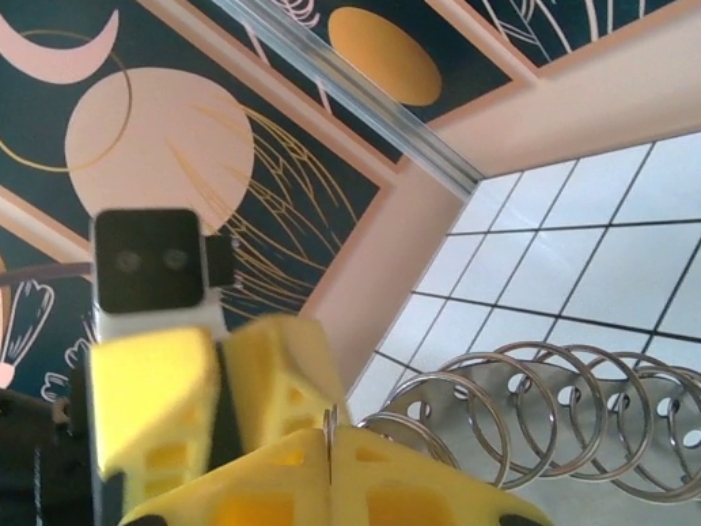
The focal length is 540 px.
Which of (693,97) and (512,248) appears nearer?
(693,97)

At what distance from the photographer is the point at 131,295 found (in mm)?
199

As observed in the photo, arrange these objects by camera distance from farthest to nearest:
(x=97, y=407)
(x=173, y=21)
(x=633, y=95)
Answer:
(x=173, y=21)
(x=633, y=95)
(x=97, y=407)

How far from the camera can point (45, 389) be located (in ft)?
2.232

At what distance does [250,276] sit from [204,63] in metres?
0.309

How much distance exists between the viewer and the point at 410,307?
0.758m

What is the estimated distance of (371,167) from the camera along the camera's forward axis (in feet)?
2.712

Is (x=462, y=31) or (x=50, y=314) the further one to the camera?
(x=50, y=314)

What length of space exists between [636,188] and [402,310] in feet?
1.153

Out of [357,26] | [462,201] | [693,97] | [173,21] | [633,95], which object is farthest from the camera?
[462,201]

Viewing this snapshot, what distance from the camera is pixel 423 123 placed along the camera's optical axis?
31.92 inches

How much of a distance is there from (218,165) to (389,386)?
0.384 meters

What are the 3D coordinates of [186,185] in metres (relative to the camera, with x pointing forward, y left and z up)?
(0.738, 0.230, 0.108)

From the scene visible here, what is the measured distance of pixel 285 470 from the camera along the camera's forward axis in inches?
2.94

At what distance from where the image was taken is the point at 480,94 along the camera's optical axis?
0.669m

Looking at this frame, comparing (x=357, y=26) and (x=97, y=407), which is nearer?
(x=97, y=407)

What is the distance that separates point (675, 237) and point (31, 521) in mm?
469

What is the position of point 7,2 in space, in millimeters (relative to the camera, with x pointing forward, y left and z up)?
(656, 441, 336)

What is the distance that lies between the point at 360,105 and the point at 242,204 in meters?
0.231

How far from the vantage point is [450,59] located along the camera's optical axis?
639mm

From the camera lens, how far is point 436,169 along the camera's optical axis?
85.0 cm

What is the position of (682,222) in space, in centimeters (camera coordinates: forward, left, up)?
(44.2, -26.5, 3.3)

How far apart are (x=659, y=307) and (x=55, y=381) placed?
0.689 metres
